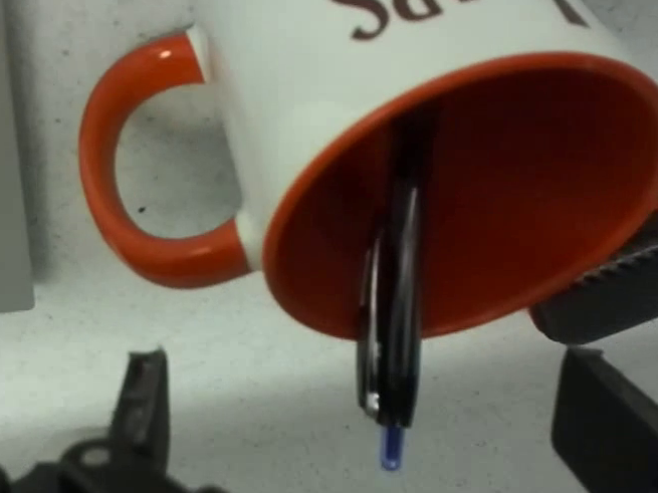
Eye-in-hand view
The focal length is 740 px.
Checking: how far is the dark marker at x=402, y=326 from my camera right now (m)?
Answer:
0.167 m
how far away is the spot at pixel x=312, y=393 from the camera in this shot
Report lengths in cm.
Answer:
39.6 cm
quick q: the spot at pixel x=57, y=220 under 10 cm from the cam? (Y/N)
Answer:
N
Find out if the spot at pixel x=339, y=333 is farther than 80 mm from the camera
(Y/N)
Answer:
Y
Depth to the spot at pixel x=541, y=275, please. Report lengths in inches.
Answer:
7.3 in
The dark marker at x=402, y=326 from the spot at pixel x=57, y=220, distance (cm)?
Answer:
14.5 cm
